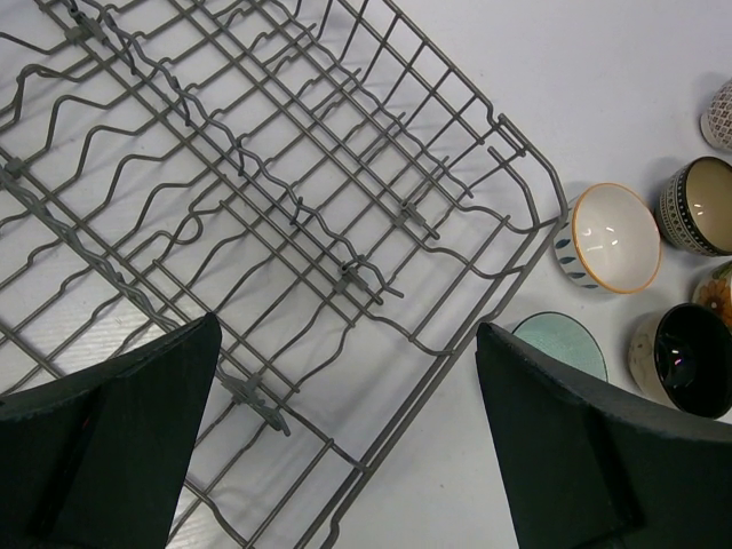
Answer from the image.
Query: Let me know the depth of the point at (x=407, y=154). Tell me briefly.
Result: 432 mm, roughly.
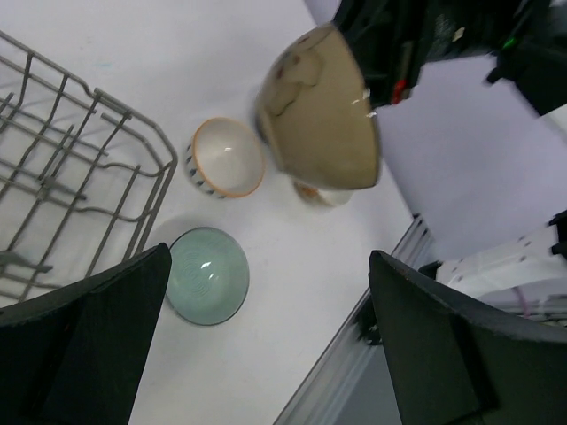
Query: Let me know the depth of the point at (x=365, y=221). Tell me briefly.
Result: 732 mm, roughly.
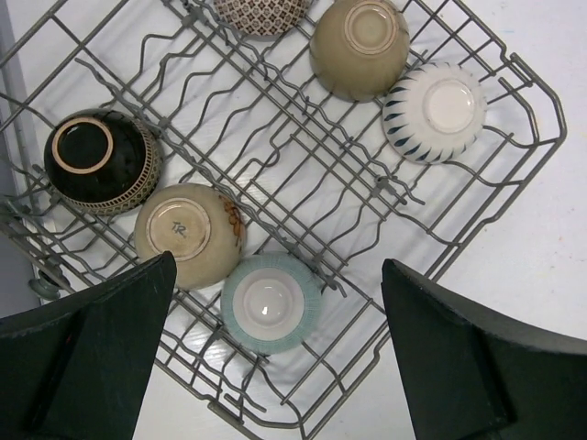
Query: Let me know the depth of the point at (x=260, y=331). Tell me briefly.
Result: 351 mm, roughly.
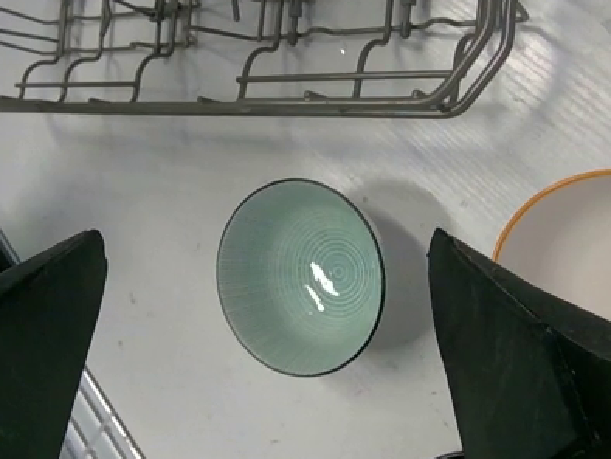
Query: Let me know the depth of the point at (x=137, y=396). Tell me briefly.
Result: 503 mm, roughly.
